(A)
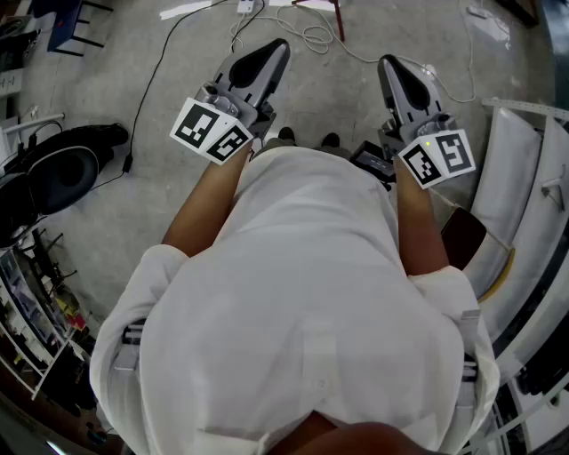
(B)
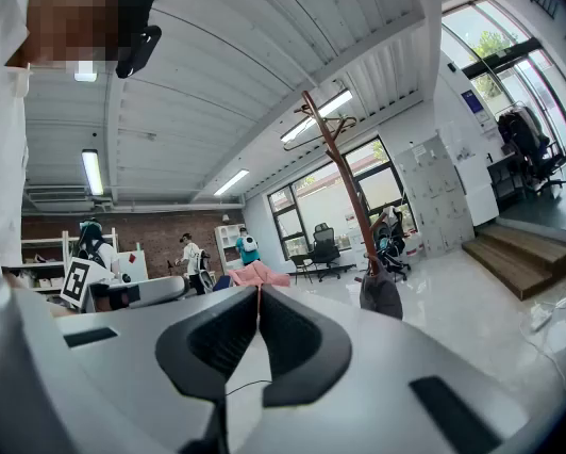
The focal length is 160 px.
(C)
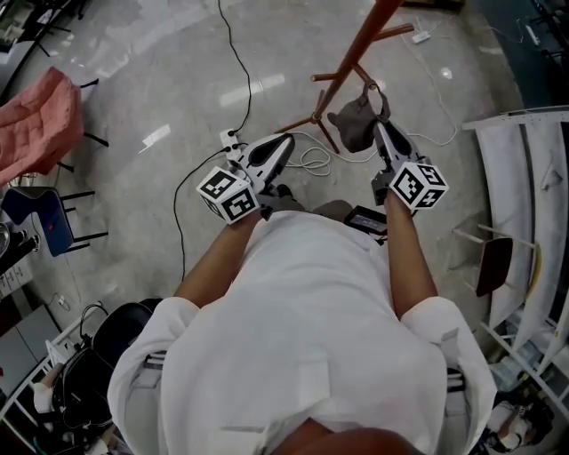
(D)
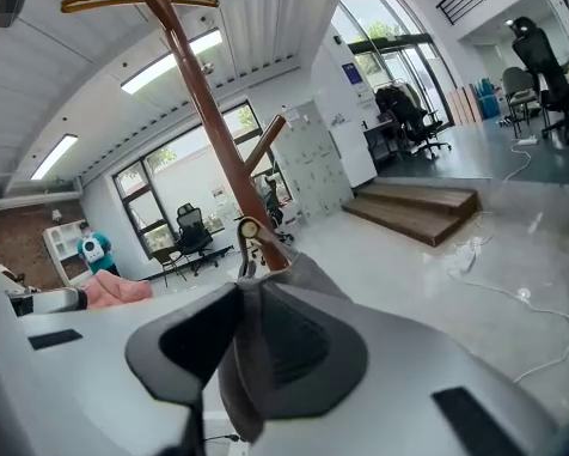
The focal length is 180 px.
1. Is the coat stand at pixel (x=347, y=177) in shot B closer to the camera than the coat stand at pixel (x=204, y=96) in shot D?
no
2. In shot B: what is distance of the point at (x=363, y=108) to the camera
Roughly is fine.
2.6 m
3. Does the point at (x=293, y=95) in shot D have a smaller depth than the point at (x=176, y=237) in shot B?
yes
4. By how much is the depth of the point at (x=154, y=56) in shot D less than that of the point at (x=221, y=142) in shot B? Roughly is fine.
1.3 m
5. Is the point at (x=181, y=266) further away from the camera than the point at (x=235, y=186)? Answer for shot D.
yes
